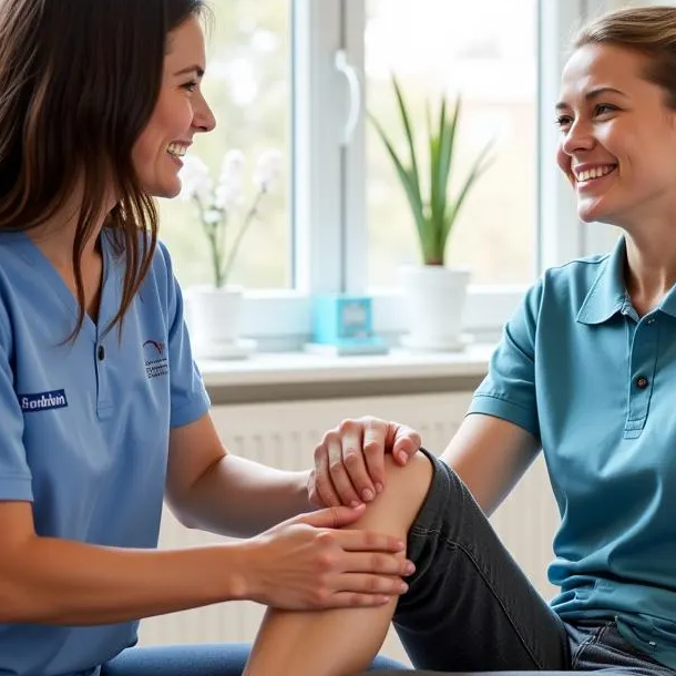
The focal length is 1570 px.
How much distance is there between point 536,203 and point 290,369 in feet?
2.99

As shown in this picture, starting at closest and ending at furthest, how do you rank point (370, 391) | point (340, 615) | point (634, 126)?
point (340, 615)
point (634, 126)
point (370, 391)

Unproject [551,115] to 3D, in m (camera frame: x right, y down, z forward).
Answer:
(0.48, -0.50, 3.55)

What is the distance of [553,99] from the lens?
351 centimetres

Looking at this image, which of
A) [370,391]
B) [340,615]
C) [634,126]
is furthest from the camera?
[370,391]

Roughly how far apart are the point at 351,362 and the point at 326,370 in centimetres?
8

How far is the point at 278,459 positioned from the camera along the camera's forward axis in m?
2.94

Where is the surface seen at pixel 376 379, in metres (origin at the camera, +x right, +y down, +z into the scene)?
(0.08, 0.08, 3.13)

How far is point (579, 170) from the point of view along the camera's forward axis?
6.05ft

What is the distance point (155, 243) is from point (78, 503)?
1.05 feet

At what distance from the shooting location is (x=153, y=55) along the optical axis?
1.59 metres

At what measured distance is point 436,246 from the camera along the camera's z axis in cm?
329

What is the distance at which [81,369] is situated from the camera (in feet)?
5.26

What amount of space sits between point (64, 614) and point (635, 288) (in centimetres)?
78

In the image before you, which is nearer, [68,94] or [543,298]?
[68,94]

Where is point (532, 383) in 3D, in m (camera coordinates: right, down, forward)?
(0.24, 0.06, 1.92)

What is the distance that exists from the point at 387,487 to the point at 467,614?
0.53 ft

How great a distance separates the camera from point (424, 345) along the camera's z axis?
3293 millimetres

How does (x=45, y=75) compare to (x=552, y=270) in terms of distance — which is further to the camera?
(x=552, y=270)

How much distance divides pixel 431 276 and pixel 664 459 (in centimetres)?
164

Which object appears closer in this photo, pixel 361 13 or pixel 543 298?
pixel 543 298

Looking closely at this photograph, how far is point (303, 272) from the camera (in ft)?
10.9

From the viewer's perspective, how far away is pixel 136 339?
1.70 meters
